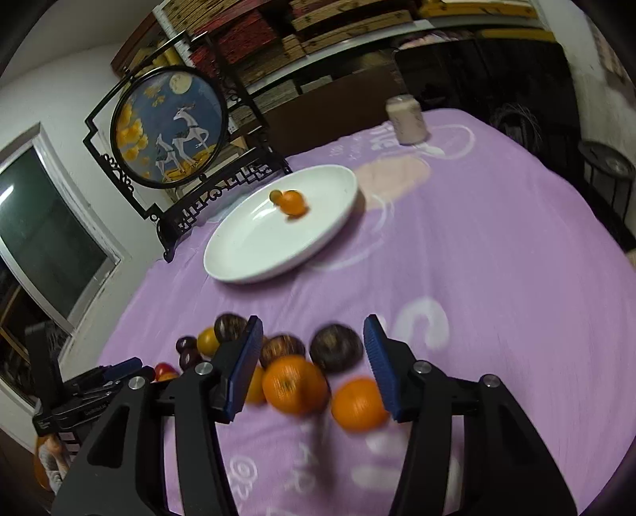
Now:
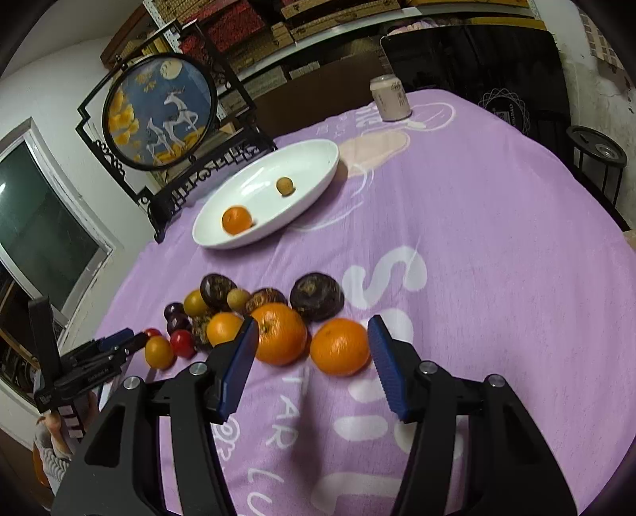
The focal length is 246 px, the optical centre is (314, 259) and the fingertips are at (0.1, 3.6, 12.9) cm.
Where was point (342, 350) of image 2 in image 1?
[362, 408]
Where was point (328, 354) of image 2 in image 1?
[349, 411]
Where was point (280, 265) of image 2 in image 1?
[297, 307]
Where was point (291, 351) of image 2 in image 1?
[311, 403]
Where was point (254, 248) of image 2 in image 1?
[268, 285]
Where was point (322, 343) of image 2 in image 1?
[343, 400]
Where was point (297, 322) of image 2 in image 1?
[317, 376]
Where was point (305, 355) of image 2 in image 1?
[325, 408]
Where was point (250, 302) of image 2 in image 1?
[267, 348]
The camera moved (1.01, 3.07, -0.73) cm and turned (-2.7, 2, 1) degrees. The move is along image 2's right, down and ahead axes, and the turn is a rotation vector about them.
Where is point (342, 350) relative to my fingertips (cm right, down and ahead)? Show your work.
In image 1: (362, 408)
Lens distortion: too large to triangulate
Estimated depth ≈ 13.2 cm
Right of the camera ≈ 1.6 cm
Down from the camera ≈ 5.2 cm
Offset = (right, down, depth) - fingertips = (1.6, 5.2, 13.2) - (0.1, 3.6, 12.9) = (1.5, 1.6, 0.3) cm
If I closed now, would that point be between the fingertips? maybe
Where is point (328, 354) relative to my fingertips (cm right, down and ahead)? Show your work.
In image 1: (349, 411)
Lens distortion: too large to triangulate
Estimated depth ≈ 13.4 cm
Right of the camera ≈ 0.8 cm
Down from the camera ≈ 5.5 cm
Offset = (right, down, depth) - fingertips = (0.8, 5.5, 13.4) - (0.1, 3.6, 12.9) = (0.7, 1.9, 0.5) cm
If I closed now, would that point be between the fingertips? no
